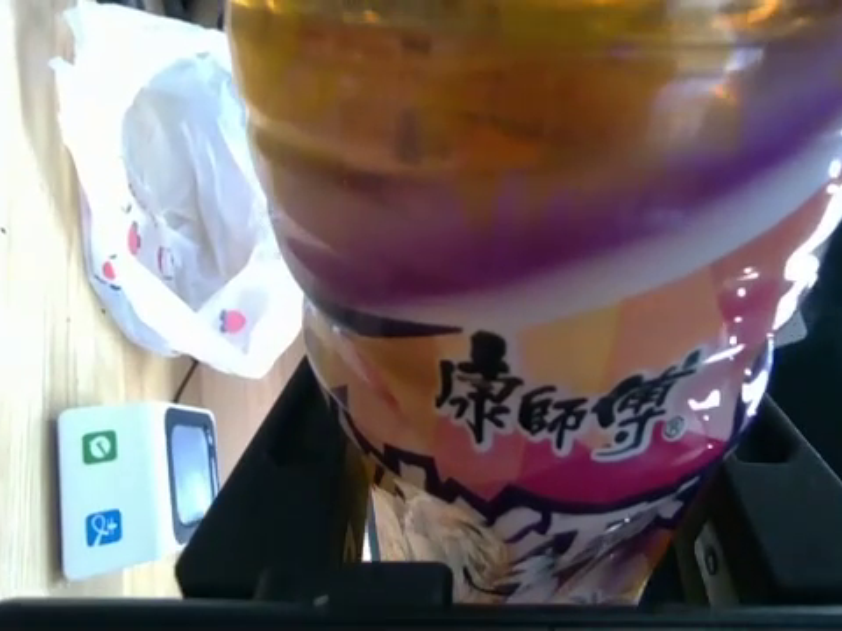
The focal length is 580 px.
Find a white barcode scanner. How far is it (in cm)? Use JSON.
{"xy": [137, 447], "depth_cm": 34.4}
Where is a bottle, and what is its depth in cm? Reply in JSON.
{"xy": [562, 169], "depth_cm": 5.1}
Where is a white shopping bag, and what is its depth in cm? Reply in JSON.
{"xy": [195, 286], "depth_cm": 66.9}
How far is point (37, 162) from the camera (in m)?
0.374
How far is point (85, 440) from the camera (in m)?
0.336
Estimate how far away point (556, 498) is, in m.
0.071
